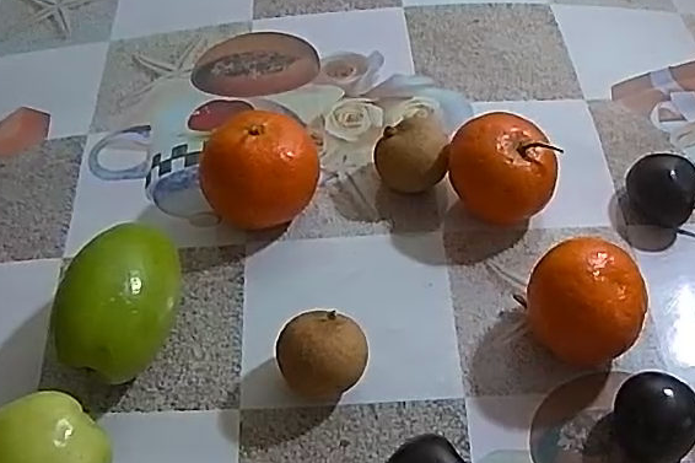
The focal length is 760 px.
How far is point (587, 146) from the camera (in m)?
0.260
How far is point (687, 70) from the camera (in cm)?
27.3
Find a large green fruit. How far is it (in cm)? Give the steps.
Pixel: (114, 307)
Edges: (63, 277), (173, 322)
Size in pixels = sqrt((173 - 63)^2 + (322 - 277)^2) = 119 px
Physical size: about 3.5 cm
Depth = focal length * physical size / size in pixels = 760 * 3.5 / 119 = 22.4 cm
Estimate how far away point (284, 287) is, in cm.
24.7
